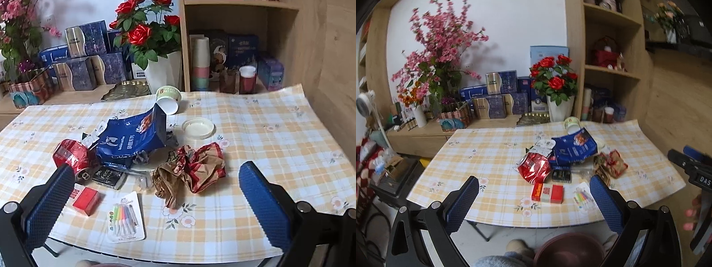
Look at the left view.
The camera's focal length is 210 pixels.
Question: Is the breadth of the white lid seen at (197, 128) smaller than 8 inches? (Y/N)
Answer: Y.

Question: What's the z-distance of the marker card seen at (126, 219) from the camera (inches)? Number only.
Answer: 14.0

Question: I need to know which of the white lid seen at (197, 128) and the wrapper seen at (191, 169) is farther from the camera.
Answer: white lid

